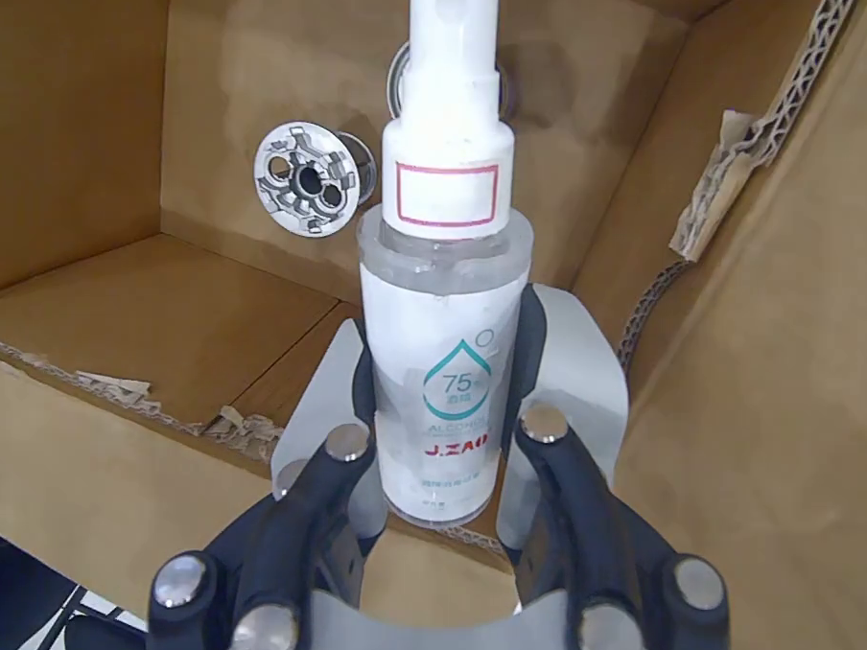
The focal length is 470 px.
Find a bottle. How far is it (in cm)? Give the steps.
Position in the image: (446, 251)
Edges: (360, 248), (531, 248)
Span in the image = 531 − 360 = 171 px
True span ≈ 3.6 cm
Distance from the camera = focal length × true span / span in the image = 470 × 3.6 / 171 = 9.9 cm
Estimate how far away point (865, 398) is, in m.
0.117
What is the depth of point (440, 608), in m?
0.202
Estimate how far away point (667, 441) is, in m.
0.148
